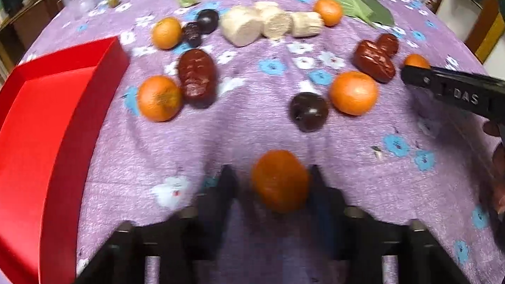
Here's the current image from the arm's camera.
Question: If this photo were printed on clear film and viewed from the front, would the bright orange tangerine at [353, 92] be on the left or right of the wrinkled dark red date?
(a) right
(b) left
Answer: (a) right

Question: Quick one: tapping the wrinkled dark red date to move it farther from the bright orange tangerine at [353, 92]. left or right side, as seen in the image?
(a) right
(b) left
Answer: (a) right

Question: Taking image rows numbered from the top, is the row of the small round orange tangerine at [280, 185] minus the row of the wrinkled dark red date positive or negative?
(a) positive
(b) negative
Answer: (a) positive

